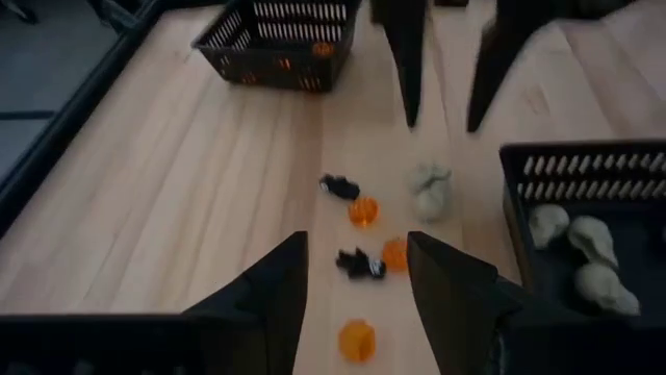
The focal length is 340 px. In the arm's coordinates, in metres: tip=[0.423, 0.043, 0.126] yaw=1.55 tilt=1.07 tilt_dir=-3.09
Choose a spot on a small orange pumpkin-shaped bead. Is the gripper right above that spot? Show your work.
Small orange pumpkin-shaped bead: at (355, 338)
Spot straight below the gripper: (380, 355)
Gap right in the image ≈ -0.014 m
Gap up in the image ≈ 0.007 m
Image right, in the arm's axes = (cos(yaw), sin(yaw)) = (cos(1.55), sin(1.55)) = (0.021, 1.000)
Image up, in the arm's axes = (-sin(yaw), cos(yaw)) = (-1.000, 0.021)
Move = gap right × image right + gap up × image up = -0.014 × (0.021, 1.000) + 0.007 × (-1.000, 0.021) = (-0.007, -0.014) m
Target = tip + move = (0.423, 0.043) + (-0.007, -0.014) = (0.416, 0.029) m
Distance to move = √((-0.007)² + (-0.014)²) = 0.016 m
Lined up (within 0.02 m)? 0.016 < 0.02, so yes
